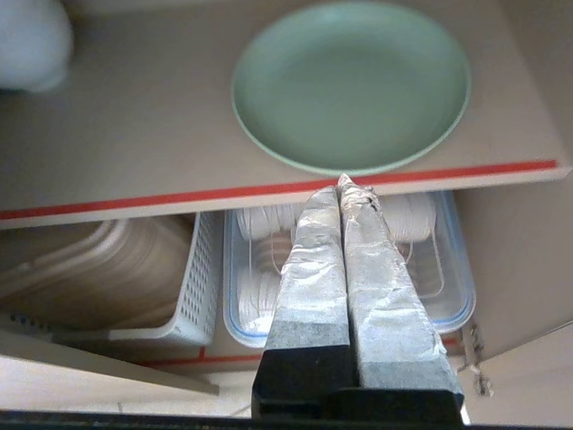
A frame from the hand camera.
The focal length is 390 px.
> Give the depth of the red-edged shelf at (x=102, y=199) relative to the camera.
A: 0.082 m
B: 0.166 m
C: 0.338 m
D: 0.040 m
C
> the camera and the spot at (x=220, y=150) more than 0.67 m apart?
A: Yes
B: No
B
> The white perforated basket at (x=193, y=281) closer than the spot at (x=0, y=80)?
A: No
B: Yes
A
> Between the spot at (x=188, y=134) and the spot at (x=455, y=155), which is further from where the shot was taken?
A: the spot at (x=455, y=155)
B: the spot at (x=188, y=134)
B
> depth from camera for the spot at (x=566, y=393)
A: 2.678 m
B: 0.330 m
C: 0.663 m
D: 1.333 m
B
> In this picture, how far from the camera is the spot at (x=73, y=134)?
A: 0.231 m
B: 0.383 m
B
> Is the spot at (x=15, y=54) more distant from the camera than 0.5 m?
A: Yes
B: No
B
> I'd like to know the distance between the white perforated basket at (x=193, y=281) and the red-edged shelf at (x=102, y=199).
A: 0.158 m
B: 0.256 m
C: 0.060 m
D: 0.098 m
B
